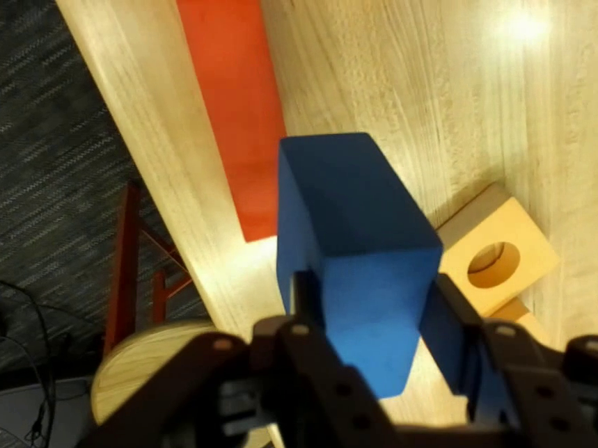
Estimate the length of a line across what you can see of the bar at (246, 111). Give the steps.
Real size ≈ 3.7 cm
Opposite edges: (209, 122), (281, 103)
Size in pixels = √((281 - 209)² + (122 - 103)²) = 74 px
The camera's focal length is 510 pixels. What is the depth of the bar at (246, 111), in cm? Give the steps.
Depth = focal length · real size / size in pixels = 510 · 3.7 / 74 = 25.5 cm
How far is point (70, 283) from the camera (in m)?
1.455
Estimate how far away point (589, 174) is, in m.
0.348
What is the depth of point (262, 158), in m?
0.269
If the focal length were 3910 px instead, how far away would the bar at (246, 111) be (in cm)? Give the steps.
Depth = focal length · real size / size in pixels = 3910 · 3.7 / 74 = 195.5 cm
